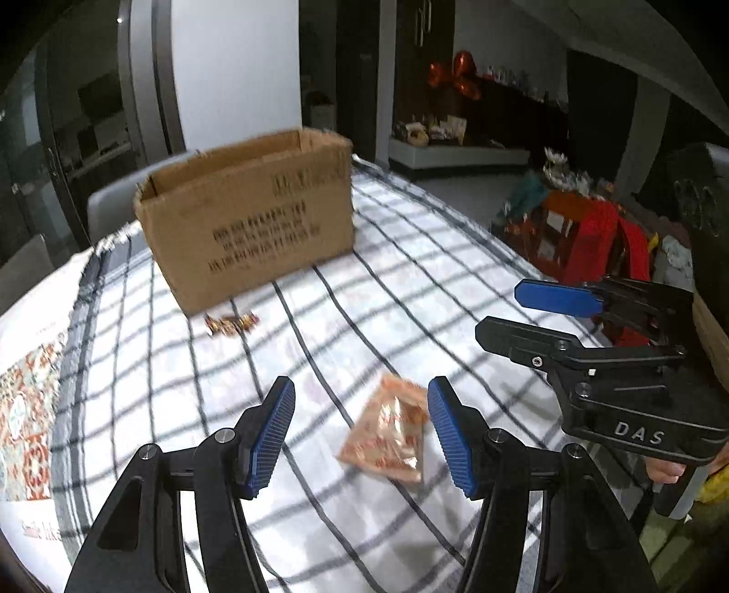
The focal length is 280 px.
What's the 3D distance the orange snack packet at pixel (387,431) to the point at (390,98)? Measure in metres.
2.580 metres
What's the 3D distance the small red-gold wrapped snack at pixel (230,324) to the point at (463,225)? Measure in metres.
0.371 metres
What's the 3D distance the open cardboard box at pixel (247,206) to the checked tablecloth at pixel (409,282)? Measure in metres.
0.199 metres
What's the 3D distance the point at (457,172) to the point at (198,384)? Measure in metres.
2.859 metres
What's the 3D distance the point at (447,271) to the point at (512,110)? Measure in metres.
3.294 metres
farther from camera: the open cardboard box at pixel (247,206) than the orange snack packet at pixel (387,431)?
yep
